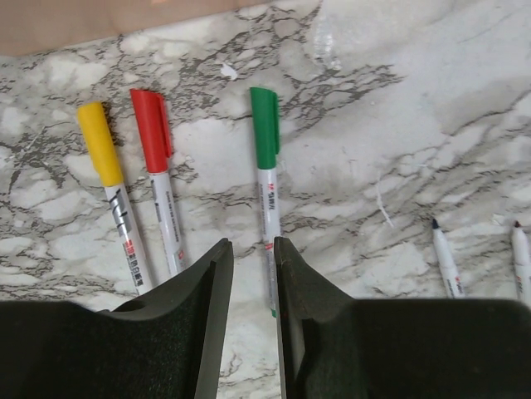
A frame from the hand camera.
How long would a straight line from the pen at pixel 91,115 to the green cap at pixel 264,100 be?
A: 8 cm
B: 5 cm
A
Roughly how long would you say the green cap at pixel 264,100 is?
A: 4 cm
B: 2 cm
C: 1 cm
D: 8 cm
A
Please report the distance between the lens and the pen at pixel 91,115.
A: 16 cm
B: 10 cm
A
